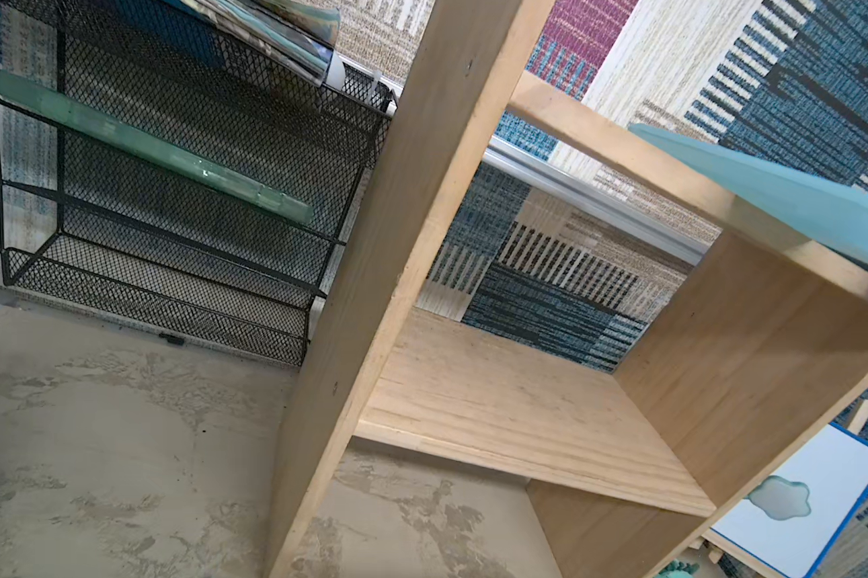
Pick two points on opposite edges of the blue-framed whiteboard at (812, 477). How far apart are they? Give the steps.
Real span ≈ 20.7 cm
Endpoints: (757, 559), (845, 430)
Span in pixels = √((845 − 757)² + (559 − 430)²) = 156 px
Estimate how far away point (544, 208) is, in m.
0.638
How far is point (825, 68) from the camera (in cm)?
57.5
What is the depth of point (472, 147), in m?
0.226
